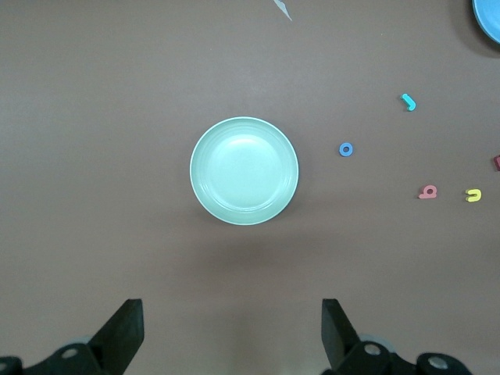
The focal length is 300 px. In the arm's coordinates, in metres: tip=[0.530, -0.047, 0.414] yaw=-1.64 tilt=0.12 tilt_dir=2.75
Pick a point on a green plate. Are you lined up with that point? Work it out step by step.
Green plate: pixel (244, 169)
Where the gripper would land: (255, 178)
Offset right in the picture ~ -0.022 m
Offset up in the picture ~ 0.017 m
Picture right, in the arm's axes = (cos(yaw), sin(yaw)) = (cos(-1.64), sin(-1.64)) = (-0.069, -0.998)
Picture up, in the arm's axes = (-sin(yaw), cos(yaw)) = (0.998, -0.069)
Move = offset right * picture right + offset up * picture up = -0.022 * (-0.069, -0.998) + 0.017 * (0.998, -0.069) = (0.018, 0.021) m
New position = tip + move = (0.530, -0.047) + (0.018, 0.021) = (0.548, -0.026) m
Distance to move = sqrt(0.018**2 + 0.021**2) = 0.028 m
Lined up (within 0.02 m)? 0.028 >= 0.02, so no
